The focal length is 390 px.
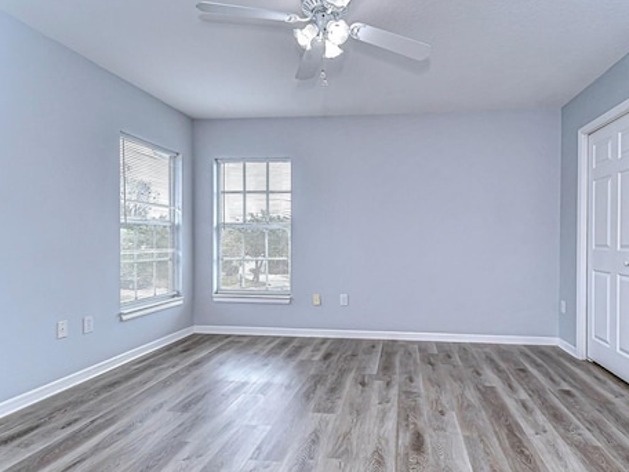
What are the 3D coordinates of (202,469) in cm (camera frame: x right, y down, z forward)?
(-51, 109, 194)

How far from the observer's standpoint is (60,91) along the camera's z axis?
3029mm

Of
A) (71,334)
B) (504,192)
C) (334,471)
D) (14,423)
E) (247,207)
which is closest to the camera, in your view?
(334,471)

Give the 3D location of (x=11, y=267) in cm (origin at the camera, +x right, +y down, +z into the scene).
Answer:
(-186, 19, 271)

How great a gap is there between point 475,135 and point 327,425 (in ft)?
10.6

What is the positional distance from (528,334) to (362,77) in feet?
10.1

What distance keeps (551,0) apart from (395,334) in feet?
10.8

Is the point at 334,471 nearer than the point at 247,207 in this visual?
Yes

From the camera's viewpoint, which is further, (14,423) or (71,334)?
(71,334)

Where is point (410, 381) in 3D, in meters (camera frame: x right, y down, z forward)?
(0.75, 1.11, 2.97)

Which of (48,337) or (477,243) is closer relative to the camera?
(48,337)

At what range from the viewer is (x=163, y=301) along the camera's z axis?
14.0 ft

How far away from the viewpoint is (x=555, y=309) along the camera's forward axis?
3860mm

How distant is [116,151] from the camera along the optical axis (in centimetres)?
359

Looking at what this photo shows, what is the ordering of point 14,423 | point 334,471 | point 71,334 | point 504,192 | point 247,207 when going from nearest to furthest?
point 334,471, point 14,423, point 71,334, point 504,192, point 247,207

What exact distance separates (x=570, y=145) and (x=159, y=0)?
364 centimetres

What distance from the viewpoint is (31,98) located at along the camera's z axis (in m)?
2.82

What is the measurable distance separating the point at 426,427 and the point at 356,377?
920 mm

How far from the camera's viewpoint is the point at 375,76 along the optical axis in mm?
3237

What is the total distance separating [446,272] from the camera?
4131 mm

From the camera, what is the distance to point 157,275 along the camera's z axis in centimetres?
426

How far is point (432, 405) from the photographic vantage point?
8.28 ft

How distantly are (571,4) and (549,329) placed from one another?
308 cm
